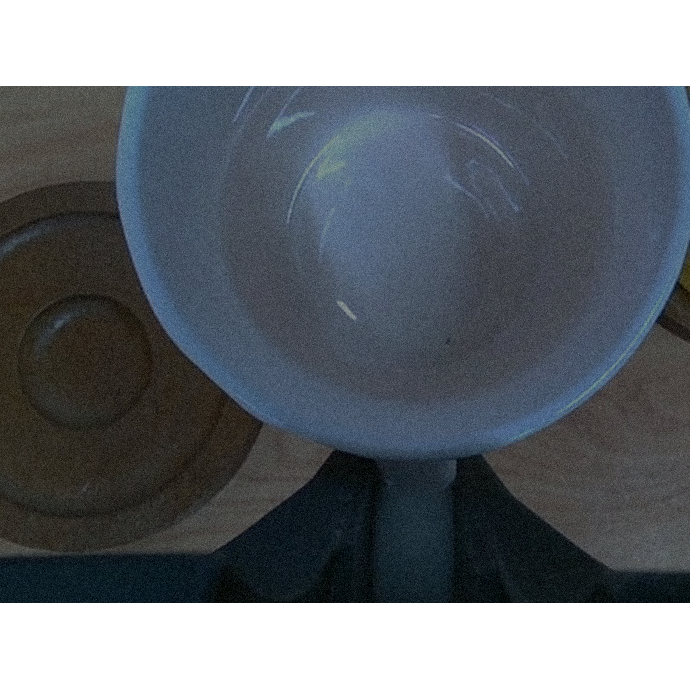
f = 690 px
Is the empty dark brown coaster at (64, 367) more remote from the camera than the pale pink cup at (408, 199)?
Yes
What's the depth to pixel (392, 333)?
13.6 cm
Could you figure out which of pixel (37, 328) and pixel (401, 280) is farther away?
Pixel (37, 328)
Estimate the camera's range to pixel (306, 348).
13.1 cm
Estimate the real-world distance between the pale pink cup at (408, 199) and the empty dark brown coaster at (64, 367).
12.9 cm
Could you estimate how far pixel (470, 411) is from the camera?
10.8 cm
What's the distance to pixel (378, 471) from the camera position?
12.1 cm
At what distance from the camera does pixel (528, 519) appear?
9.4 cm
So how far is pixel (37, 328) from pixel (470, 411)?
15.7 cm
